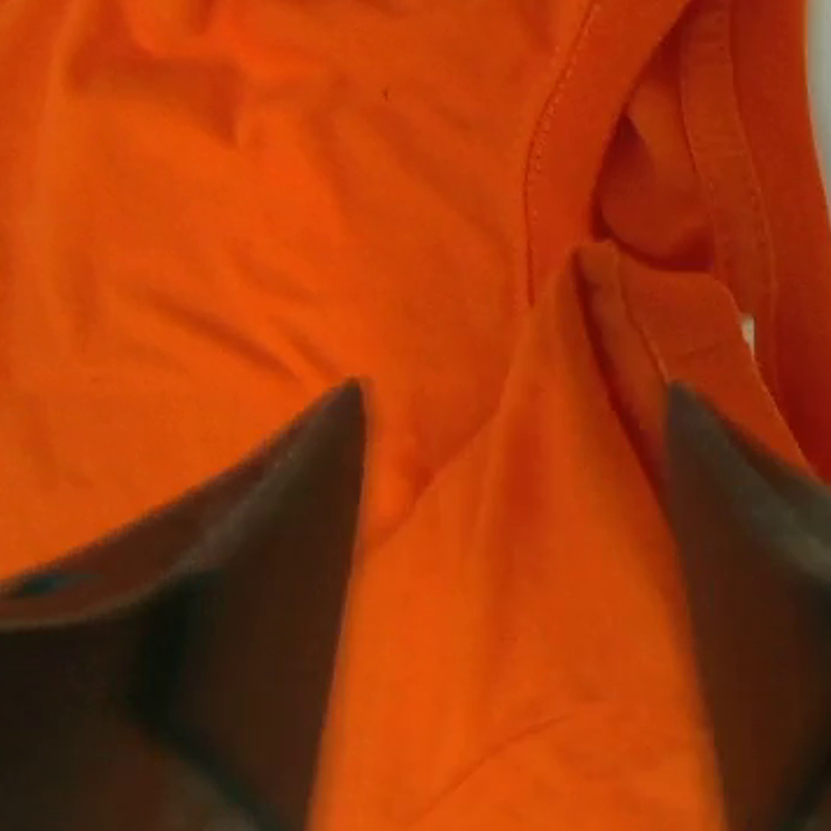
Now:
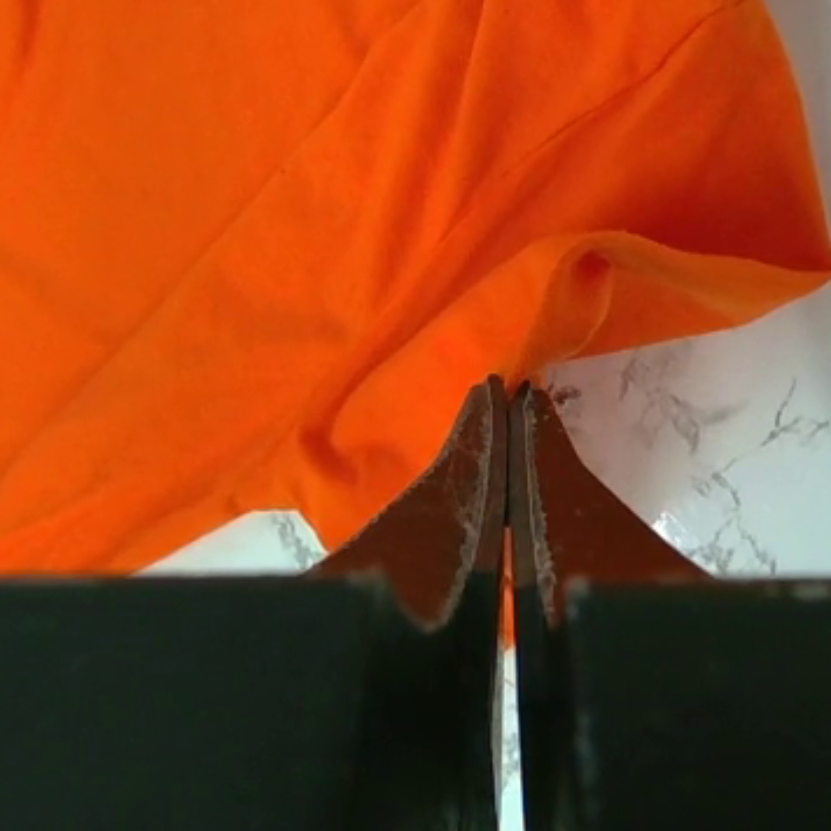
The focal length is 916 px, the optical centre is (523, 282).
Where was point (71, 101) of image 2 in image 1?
hidden
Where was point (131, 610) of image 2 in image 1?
on the gripper
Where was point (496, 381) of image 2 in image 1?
moved
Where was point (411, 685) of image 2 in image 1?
on the gripper
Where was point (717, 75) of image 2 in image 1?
hidden
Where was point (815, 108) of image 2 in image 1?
out of view
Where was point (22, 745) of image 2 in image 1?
on the gripper
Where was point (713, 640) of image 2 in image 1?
on the gripper
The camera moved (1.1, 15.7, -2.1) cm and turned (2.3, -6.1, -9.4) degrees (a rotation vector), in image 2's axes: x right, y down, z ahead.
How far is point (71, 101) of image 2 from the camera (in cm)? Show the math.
Match in image 1: hidden, so can't triangulate
Estimated depth ≈ 32.7 cm
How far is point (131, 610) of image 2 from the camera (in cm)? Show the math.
Match in image 1: it moves with the camera, so can't triangulate
Estimated depth ≈ 3.3 cm
